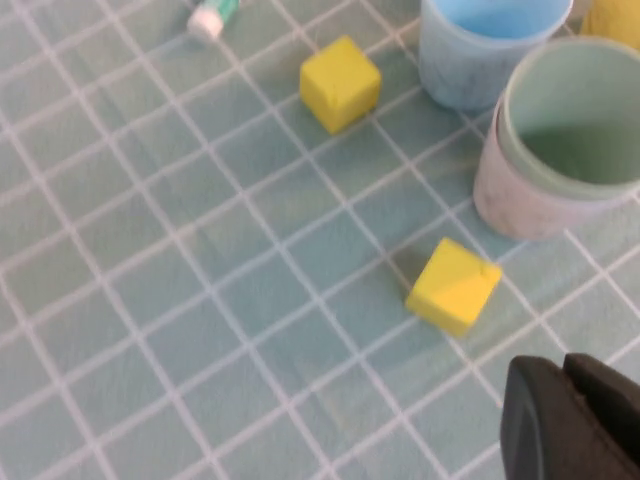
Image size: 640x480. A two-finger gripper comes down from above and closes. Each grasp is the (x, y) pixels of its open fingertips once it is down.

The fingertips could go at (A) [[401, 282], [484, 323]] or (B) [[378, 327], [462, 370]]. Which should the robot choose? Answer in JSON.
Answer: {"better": "A", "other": "slips"}

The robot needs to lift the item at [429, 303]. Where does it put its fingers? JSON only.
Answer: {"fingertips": [[400, 269], [494, 321]]}

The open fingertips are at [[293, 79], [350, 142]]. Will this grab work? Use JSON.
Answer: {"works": true}

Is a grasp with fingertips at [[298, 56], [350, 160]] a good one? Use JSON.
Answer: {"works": true}

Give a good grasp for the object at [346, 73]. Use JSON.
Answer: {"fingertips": [[299, 60], [372, 145]]}

